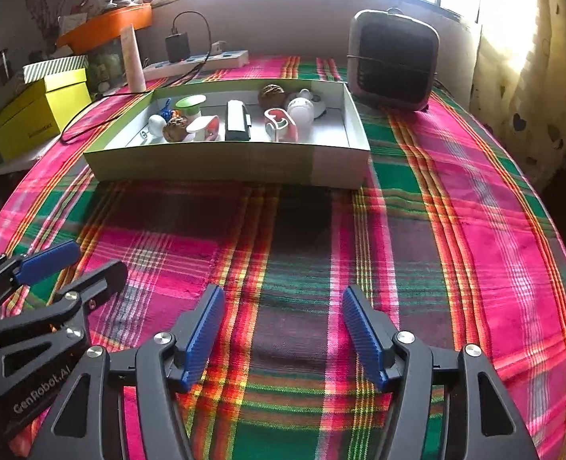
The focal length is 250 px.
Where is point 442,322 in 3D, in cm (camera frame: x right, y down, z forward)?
(9.1, 5.2, 11.1)

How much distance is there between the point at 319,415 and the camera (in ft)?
0.283

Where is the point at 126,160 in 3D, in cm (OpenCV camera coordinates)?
(-12.7, -5.6, 16.5)

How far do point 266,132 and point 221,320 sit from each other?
0.587 ft

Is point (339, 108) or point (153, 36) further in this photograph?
point (153, 36)

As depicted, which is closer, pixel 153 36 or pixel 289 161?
pixel 289 161

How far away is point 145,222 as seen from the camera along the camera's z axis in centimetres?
15.6

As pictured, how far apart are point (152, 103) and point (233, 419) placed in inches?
13.06

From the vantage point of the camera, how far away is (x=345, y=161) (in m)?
0.153

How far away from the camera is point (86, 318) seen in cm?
7.8

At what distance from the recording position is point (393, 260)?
0.452 ft

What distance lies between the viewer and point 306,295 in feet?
0.411

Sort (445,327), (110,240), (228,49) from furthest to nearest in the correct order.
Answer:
(228,49) > (110,240) > (445,327)

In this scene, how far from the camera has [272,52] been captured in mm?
516

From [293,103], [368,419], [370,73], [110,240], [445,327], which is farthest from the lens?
[370,73]

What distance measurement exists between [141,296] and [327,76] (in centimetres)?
41.7

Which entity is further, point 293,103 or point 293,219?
point 293,103

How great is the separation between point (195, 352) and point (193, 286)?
6.1 centimetres

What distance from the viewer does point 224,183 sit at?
7.01 inches

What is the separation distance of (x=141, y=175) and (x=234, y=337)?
15.2 cm

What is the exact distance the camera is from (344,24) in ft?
1.425

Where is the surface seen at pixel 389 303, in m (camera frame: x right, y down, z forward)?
(0.058, 0.040, 0.121)

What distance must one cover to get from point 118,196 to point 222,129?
0.122m
